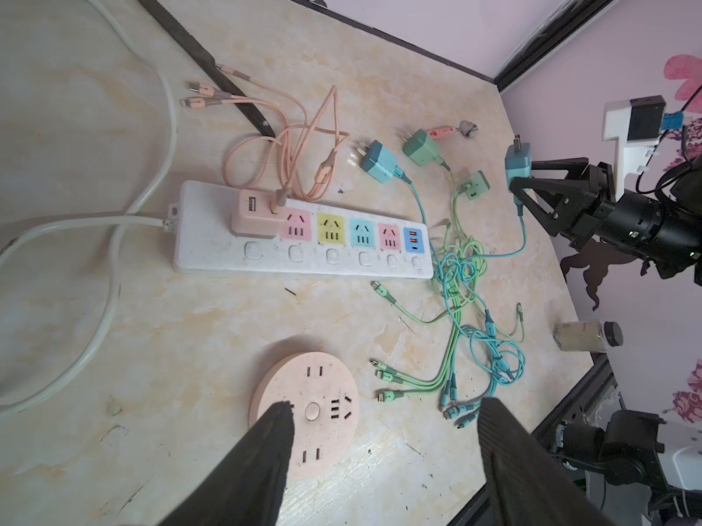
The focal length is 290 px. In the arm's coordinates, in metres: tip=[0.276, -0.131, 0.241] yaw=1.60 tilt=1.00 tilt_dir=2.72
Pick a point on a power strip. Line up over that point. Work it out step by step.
Power strip: pixel (331, 242)
Where the gripper would land: (244, 395)
Gap right in the picture: about 0.062 m
Gap up in the picture: about 0.148 m
Picture right, in the arm's axes = (cos(yaw), sin(yaw)) = (cos(1.60), sin(1.60)) = (-0.029, 1.000)
Picture up, in the arm's axes = (-sin(yaw), cos(yaw)) = (-1.000, -0.029)
Move = gap right * picture right + gap up * picture up = 0.062 * (-0.029, 1.000) + 0.148 * (-1.000, -0.029) = (-0.150, 0.058) m
Target = tip + move = (0.276, -0.131) + (-0.150, 0.058) = (0.126, -0.073) m
Distance to move = sqrt((-0.150)^2 + 0.058^2) = 0.161 m
Lined up already (within 0.02 m)? 0.161 >= 0.02, so no
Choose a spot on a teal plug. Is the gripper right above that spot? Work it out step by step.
Teal plug: pixel (517, 156)
Where the gripper would land: (244, 395)
Gap right in the picture: about 0.243 m
Gap up in the picture: about 0.250 m
Picture right, in the arm's axes = (cos(yaw), sin(yaw)) = (cos(1.60), sin(1.60)) = (-0.029, 1.000)
Picture up, in the arm's axes = (-sin(yaw), cos(yaw)) = (-1.000, -0.029)
Move = gap right * picture right + gap up * picture up = 0.243 * (-0.029, 1.000) + 0.250 * (-1.000, -0.029) = (-0.257, 0.236) m
Target = tip + move = (0.276, -0.131) + (-0.257, 0.236) = (0.019, 0.105) m
Distance to move = sqrt((-0.257)^2 + 0.236^2) = 0.349 m
Lined up (within 0.02 m)? 0.349 >= 0.02, so no
